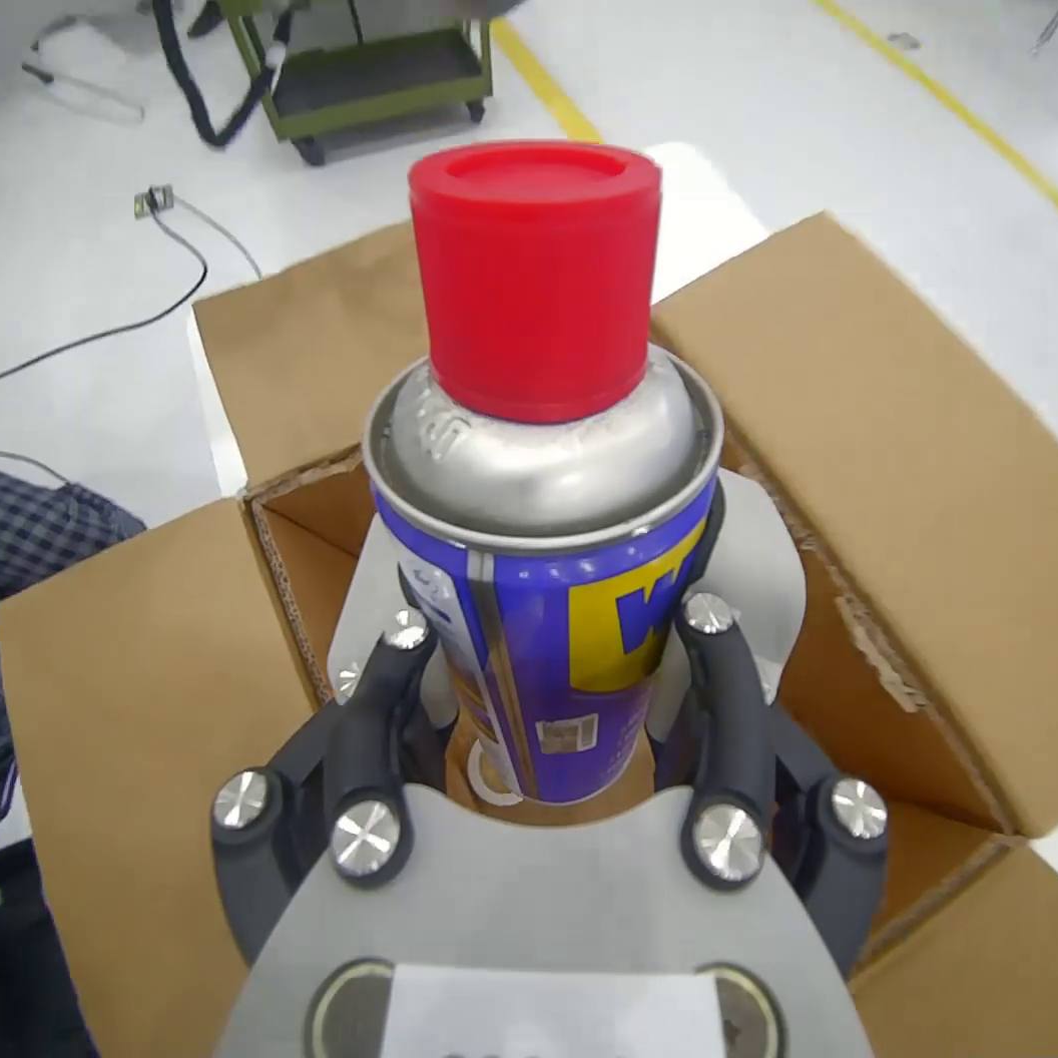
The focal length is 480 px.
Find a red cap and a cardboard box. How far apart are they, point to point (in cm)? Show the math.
Red cap: at (536, 240), depth ≈ 5.5 cm
Cardboard box: at (995, 651), depth ≈ 19.3 cm
Gap across the image ≈ 21.5 cm
Depth gap = 19.3 - 5.5 = 13.8 cm
Straight-line distance = √(gap across the image² + depth gap²) = √(21.5² + 13.8²) = 25.5 cm
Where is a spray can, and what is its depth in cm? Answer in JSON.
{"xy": [545, 461], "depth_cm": 7.1}
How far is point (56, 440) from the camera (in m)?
1.03
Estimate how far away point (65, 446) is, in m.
1.03
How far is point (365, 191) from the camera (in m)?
1.34
